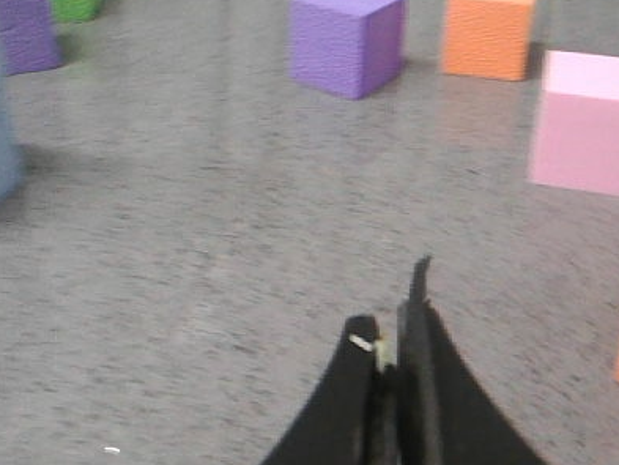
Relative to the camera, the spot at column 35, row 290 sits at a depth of 361 millimeters.
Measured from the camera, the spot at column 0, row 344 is 334 millimeters away.
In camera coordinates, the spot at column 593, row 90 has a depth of 398 millimeters.
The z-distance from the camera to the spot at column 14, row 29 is 538 millimeters.
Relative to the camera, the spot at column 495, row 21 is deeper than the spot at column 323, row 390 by 436 millimeters.
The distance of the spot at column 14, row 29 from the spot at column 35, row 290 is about 253 millimeters.
